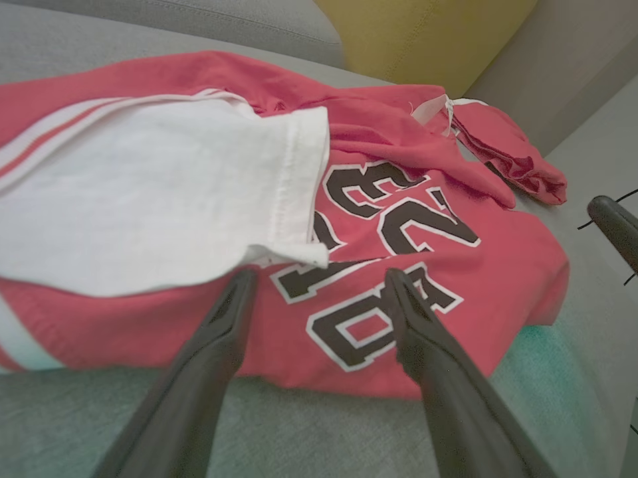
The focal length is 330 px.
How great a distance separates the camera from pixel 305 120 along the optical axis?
147 mm

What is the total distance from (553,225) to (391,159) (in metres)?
0.287

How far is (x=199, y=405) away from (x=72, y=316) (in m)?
0.045

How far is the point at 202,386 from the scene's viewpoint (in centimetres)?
6.5

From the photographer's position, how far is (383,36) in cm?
60.9

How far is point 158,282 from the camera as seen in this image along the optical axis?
9.0 centimetres

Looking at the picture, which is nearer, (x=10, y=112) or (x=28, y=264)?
(x=28, y=264)

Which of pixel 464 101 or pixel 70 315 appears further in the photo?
pixel 464 101

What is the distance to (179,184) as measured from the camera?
0.388 ft

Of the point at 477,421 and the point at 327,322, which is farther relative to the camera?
the point at 327,322

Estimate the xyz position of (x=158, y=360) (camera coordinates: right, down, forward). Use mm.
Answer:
(-47, 35, 92)

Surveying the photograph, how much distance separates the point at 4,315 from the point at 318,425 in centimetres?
9.9

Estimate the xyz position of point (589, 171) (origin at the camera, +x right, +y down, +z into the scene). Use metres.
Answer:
(0.714, -0.179, 0.842)

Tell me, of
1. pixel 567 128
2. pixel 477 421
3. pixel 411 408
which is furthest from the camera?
pixel 567 128

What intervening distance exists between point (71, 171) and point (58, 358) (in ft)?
0.194

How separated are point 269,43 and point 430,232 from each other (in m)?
0.460

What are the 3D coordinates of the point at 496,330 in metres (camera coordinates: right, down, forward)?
(0.076, 0.039, 0.136)

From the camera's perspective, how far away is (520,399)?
0.176 metres

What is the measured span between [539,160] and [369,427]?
0.377 metres

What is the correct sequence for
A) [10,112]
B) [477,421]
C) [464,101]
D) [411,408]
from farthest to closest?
[464,101] > [411,408] > [10,112] > [477,421]

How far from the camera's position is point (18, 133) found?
104 millimetres

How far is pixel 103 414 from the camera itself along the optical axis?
8.5 cm

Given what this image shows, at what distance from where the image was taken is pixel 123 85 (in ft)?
0.479
